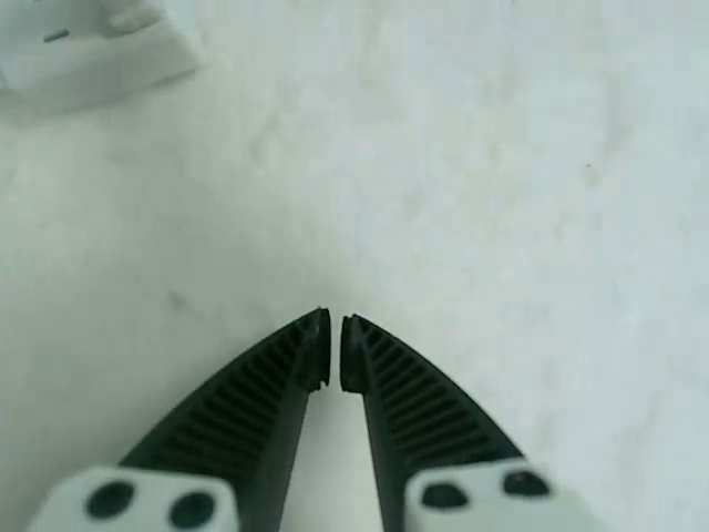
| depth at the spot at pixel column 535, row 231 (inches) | 5.3 |
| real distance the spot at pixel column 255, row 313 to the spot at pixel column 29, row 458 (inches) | 2.7 |
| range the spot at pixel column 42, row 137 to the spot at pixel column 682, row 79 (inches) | 7.0 |
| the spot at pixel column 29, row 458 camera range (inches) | 5.1 |
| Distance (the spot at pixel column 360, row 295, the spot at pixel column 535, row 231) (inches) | 2.0 |
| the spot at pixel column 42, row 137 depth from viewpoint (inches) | 5.4 |
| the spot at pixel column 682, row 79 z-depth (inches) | 5.5 |
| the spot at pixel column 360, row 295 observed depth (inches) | 5.2 |
